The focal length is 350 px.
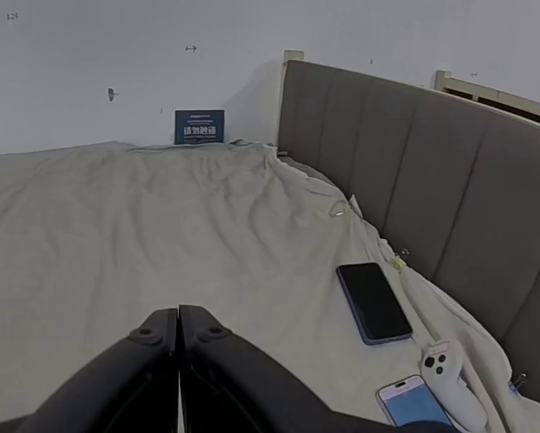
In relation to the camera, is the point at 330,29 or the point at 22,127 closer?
the point at 22,127

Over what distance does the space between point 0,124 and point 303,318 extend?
1.134 metres

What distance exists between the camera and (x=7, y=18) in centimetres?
75.3

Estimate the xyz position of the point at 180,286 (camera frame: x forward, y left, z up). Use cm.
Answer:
(51.8, 13.2, -11.0)

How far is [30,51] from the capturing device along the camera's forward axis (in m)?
0.839

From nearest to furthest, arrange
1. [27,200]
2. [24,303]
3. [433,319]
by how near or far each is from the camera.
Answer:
[24,303] < [433,319] < [27,200]

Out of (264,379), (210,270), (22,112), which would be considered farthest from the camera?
(22,112)

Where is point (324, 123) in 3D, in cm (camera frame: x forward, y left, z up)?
(87.6, -14.7, 23.2)

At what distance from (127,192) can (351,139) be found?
1.732 feet

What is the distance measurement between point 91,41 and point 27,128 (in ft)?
1.249

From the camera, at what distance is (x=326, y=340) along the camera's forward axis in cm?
46.5

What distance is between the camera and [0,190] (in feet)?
2.176

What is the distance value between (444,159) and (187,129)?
894 millimetres

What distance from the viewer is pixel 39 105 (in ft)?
3.063

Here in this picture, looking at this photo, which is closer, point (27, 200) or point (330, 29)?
point (27, 200)

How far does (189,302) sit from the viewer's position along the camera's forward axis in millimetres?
490

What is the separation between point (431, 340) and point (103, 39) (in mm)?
1156

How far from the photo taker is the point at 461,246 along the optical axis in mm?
492

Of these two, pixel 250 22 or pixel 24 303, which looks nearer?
pixel 24 303

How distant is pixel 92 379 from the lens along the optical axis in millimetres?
66

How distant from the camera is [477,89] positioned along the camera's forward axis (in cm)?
132.6

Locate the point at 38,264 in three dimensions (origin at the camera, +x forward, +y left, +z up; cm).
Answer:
(48.6, 37.4, -9.4)

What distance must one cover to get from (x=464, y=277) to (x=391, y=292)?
0.119 meters
